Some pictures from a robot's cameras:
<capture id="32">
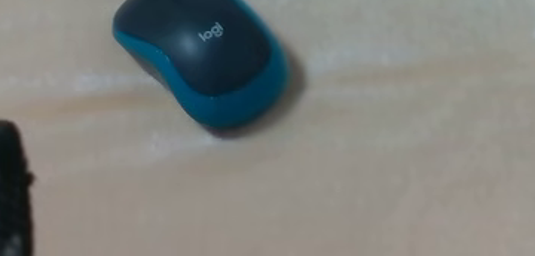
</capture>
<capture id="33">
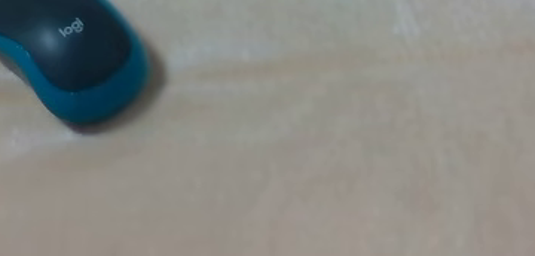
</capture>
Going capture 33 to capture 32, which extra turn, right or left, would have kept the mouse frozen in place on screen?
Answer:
right
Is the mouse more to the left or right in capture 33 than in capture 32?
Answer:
left
